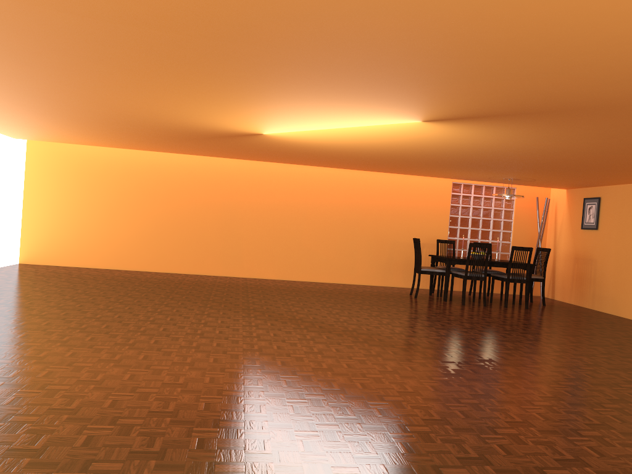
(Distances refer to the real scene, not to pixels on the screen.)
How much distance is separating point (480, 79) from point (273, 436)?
206 cm

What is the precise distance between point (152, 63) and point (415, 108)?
5.61 feet

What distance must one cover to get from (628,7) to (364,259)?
6.69 m

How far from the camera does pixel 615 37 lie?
85.3 inches

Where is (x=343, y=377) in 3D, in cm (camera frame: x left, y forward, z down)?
(-16, 322, 83)

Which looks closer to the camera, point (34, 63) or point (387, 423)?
point (387, 423)

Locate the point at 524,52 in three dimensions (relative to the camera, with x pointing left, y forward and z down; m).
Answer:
(-0.92, 2.41, -0.81)

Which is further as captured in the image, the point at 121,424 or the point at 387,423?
the point at 387,423

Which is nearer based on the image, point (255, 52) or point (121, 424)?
point (121, 424)

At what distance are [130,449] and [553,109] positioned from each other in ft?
9.92

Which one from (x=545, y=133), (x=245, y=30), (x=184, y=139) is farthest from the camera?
(x=184, y=139)

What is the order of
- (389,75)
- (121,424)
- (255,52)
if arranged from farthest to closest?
(389,75), (255,52), (121,424)

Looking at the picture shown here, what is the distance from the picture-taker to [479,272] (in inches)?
285

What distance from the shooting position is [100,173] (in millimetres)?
7894

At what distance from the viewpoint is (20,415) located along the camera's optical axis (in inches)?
89.7

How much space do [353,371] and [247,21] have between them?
6.90 ft

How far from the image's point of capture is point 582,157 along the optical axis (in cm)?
522

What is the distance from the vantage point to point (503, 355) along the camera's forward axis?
415 centimetres

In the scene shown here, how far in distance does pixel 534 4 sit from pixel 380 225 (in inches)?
260

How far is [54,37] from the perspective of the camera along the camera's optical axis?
108 inches

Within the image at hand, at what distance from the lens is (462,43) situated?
7.76 feet

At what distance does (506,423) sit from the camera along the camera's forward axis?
2.64m

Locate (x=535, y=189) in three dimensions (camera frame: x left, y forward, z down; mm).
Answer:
(-3532, 8811, -760)
